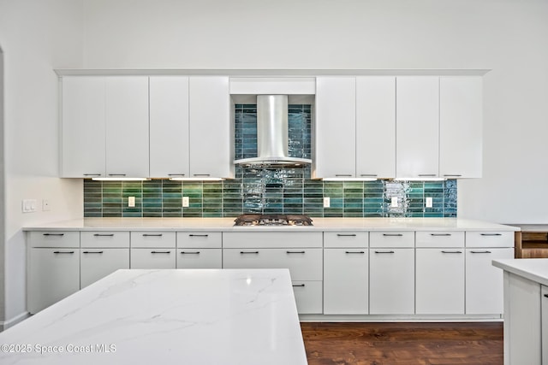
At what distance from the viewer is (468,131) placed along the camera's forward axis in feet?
10.1

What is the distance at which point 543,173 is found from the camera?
3.43 m

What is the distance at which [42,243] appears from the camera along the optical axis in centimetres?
279

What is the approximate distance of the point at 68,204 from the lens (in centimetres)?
326

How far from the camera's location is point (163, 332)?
32.9 inches

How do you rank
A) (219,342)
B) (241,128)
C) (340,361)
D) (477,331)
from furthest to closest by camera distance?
(241,128) → (477,331) → (340,361) → (219,342)

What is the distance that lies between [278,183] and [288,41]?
159 centimetres

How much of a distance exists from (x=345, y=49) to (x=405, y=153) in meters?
1.37

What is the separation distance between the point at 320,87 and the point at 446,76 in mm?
1234

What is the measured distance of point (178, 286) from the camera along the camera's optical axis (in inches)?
47.9

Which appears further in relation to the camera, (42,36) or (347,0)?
(347,0)

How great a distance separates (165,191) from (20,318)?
65.1 inches

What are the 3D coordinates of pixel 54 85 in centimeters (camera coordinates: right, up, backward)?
(-214, 95, -307)

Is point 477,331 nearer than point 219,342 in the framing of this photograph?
No

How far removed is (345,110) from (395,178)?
2.74ft

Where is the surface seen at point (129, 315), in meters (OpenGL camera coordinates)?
(-0.43, -0.40, -0.94)

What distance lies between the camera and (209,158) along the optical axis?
311cm

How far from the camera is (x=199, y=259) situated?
2787 mm

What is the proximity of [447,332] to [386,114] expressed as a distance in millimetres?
2016

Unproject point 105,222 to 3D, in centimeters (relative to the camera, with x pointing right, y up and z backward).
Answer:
(-168, -40, -315)

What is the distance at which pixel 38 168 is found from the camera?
287 cm

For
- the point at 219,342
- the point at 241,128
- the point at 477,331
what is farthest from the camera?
the point at 241,128

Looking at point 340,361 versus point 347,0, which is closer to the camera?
point 340,361
